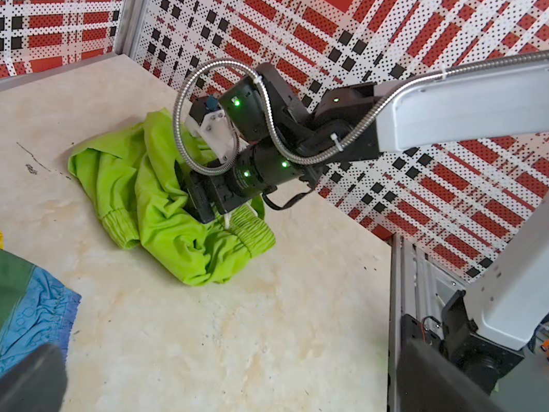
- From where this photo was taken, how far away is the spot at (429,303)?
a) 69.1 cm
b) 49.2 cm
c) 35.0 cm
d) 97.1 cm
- a
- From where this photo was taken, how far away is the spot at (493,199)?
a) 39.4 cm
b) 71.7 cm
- b
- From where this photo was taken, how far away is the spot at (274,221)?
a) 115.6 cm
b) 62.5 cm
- b
